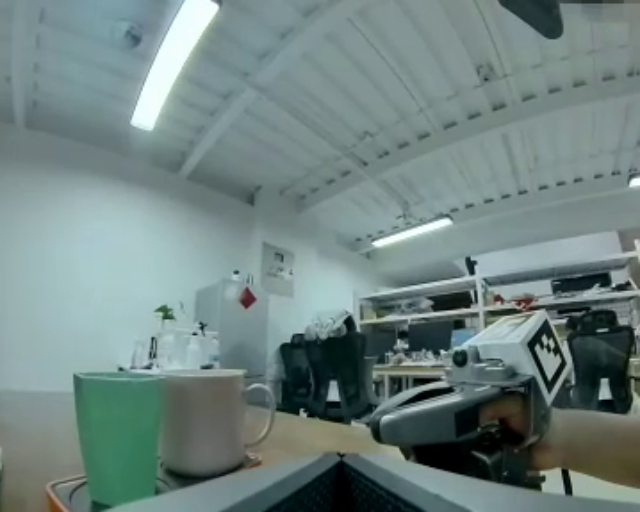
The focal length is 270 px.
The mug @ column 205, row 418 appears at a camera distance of 0.2 m.
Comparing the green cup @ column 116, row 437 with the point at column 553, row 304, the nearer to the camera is the green cup @ column 116, row 437.
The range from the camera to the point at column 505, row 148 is 2.5 m.
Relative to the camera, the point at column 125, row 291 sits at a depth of 2.2 m.
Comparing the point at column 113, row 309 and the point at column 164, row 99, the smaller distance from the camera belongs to the point at column 164, row 99.
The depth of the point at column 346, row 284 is 4.3 m.
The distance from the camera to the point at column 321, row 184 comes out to 3.5 m.
